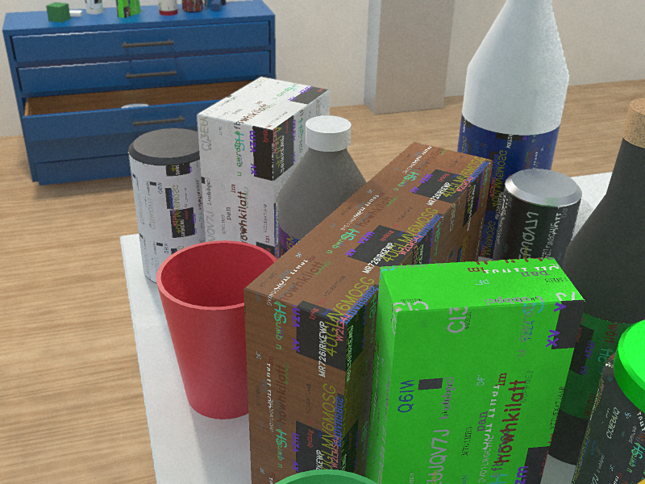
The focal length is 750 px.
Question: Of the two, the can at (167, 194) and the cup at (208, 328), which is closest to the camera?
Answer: The cup

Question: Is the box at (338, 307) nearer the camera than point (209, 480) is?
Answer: Yep

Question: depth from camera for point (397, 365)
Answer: 35.6 cm

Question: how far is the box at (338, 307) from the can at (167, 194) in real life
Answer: 26.5 cm

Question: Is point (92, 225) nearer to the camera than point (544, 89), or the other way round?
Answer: Point (544, 89)

